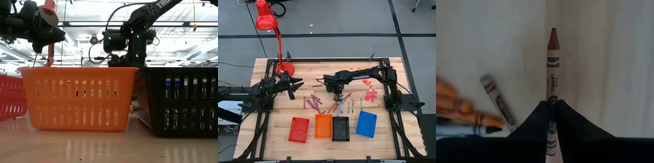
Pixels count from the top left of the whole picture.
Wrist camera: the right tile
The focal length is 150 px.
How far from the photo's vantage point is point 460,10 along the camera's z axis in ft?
0.368

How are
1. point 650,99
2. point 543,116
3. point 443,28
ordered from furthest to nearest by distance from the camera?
point 650,99 → point 443,28 → point 543,116

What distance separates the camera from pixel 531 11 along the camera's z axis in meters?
0.115

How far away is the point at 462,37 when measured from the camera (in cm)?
11.7

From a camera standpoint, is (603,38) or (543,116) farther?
(603,38)

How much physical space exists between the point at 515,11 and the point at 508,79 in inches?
2.19

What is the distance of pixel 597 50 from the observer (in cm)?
12.5

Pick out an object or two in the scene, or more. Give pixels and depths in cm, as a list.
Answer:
- brown crayon [552, 77]: 9.7 cm

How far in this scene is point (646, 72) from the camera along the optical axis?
5.18 inches

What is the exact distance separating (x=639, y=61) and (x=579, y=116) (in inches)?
3.46

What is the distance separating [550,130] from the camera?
4.03 inches

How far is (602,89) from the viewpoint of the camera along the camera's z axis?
0.437ft

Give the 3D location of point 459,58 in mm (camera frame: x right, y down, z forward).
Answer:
(-72, -19, 120)

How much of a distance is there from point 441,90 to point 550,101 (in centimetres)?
9.7

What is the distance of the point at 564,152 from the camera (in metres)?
0.082

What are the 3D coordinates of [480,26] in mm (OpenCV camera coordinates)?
(-52, -44, 116)

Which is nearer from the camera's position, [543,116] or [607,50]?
[543,116]

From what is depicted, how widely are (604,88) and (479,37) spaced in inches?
4.53
